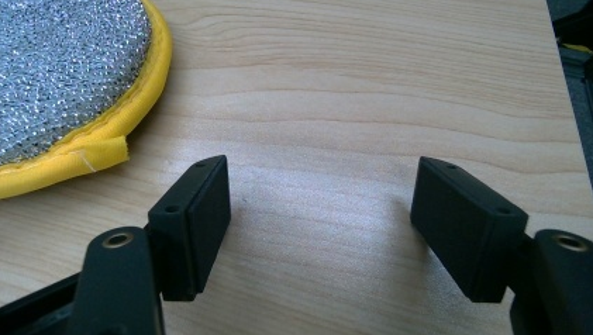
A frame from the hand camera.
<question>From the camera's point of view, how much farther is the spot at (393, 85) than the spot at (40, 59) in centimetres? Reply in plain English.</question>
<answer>Estimated 3.3 cm.</answer>
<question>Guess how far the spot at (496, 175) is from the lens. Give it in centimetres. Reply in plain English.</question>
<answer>11.7 cm from the camera.</answer>
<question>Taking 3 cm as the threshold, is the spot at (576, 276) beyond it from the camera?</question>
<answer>Yes</answer>
